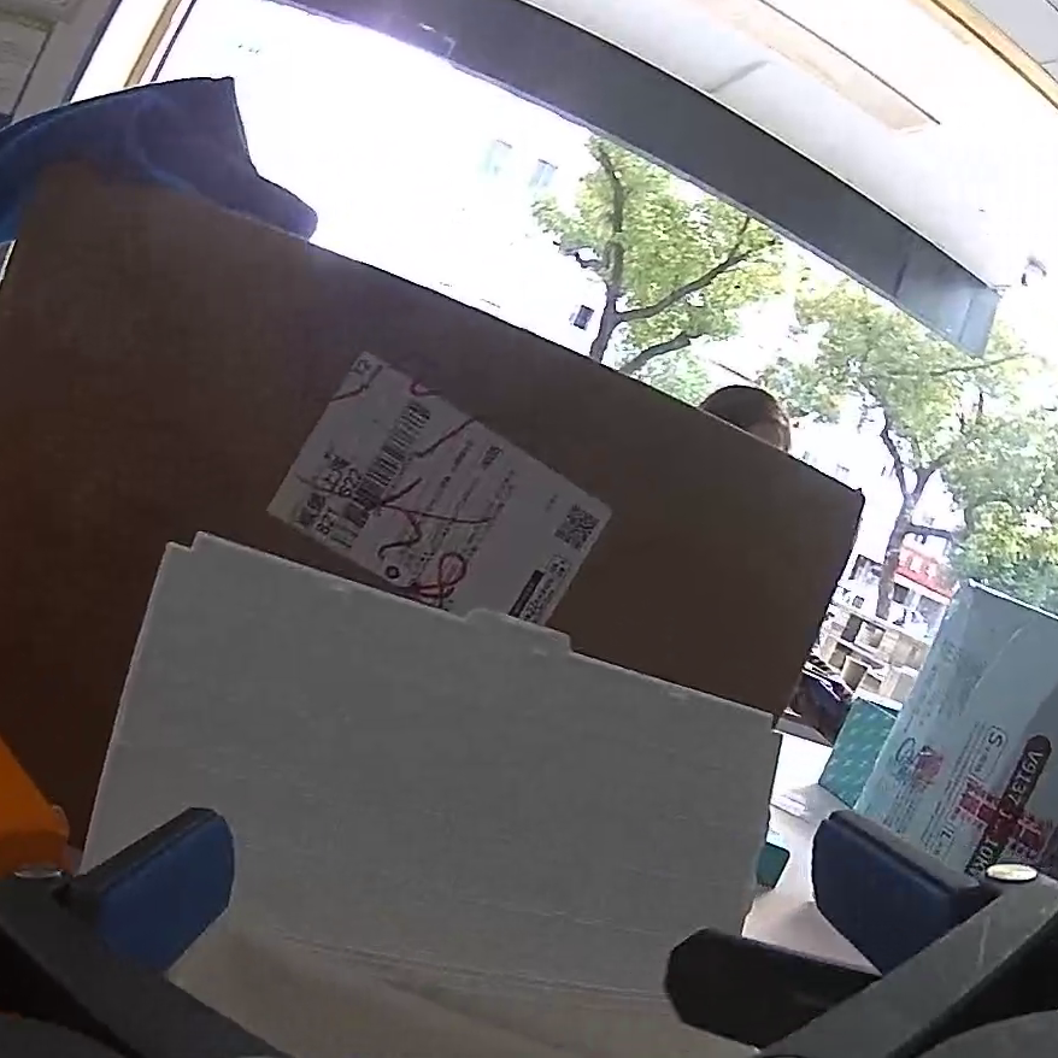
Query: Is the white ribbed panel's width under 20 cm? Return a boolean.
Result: true
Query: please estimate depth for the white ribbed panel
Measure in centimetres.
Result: 25.4 cm
